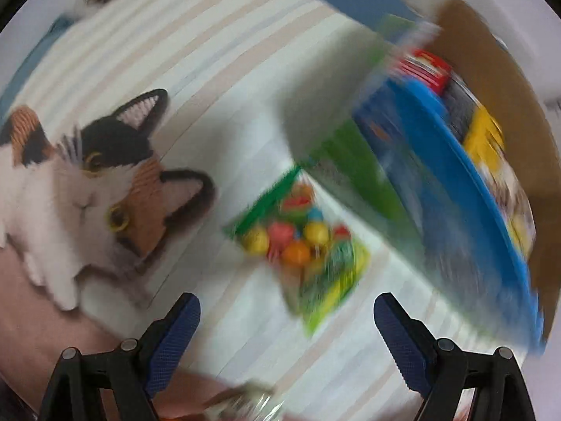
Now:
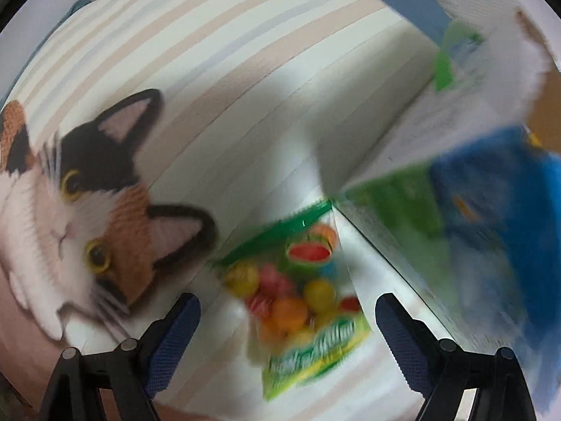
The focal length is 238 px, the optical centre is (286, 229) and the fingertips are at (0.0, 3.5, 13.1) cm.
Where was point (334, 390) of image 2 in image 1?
[327, 334]
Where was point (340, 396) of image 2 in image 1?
[331, 342]
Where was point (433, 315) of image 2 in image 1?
[403, 256]
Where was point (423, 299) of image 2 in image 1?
[390, 240]
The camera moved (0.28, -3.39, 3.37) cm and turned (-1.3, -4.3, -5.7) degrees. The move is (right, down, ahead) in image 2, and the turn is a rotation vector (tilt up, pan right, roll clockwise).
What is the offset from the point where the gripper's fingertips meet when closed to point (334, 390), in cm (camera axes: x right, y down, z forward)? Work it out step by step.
In image 1: (327, 334)
Lens distortion: too large to triangulate
Depth ≈ 14.0 cm
Right of the camera ≈ 3.4 cm
Down from the camera ≈ 11.5 cm
From the fingertips = (right, down, depth) - fingertips = (3.4, 11.5, 14.0) - (0.0, 3.5, 13.1) = (3.4, 8.0, 0.9) cm
Between the fingers? no
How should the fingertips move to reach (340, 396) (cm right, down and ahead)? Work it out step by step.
In image 1: (331, 342)
Lens distortion: too large to triangulate
Depth ≈ 14.1 cm
Right of the camera ≈ 4.0 cm
Down from the camera ≈ 12.4 cm
From the fingertips = (right, down, depth) - fingertips = (4.0, 12.4, 14.1) - (0.0, 3.5, 13.1) = (4.0, 8.9, 1.0) cm
Between the fingers? no
